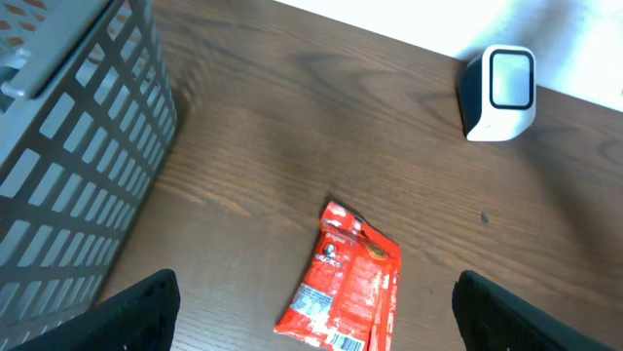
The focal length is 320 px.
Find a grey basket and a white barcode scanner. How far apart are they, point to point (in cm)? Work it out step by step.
Grey basket: pixel (90, 116), depth ≈ 20.8 cm
White barcode scanner: pixel (498, 86), depth ≈ 44.6 cm
Gap in the image plane ≈ 42.1 cm
Depth gap = 44.6 - 20.8 = 23.8 cm
Total distance = √(gap in the image plane² + depth gap²) = √(42.1² + 23.8²) = 48.4 cm
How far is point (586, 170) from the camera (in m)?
0.520
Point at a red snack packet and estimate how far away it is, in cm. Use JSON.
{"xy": [338, 317], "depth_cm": 36.1}
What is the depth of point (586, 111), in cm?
55.9
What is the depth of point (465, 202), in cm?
46.7
